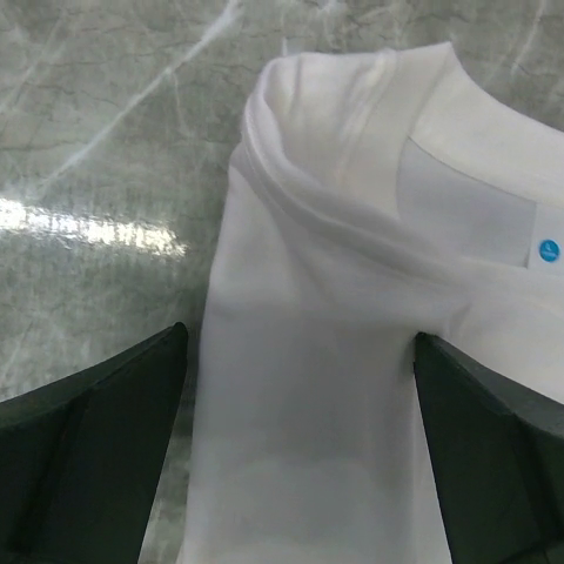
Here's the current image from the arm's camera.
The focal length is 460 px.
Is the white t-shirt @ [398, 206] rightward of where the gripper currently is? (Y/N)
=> Y
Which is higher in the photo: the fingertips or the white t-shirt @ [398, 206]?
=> the white t-shirt @ [398, 206]
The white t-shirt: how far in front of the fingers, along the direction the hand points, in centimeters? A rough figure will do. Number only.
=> 5
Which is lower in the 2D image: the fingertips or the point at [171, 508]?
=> the point at [171, 508]
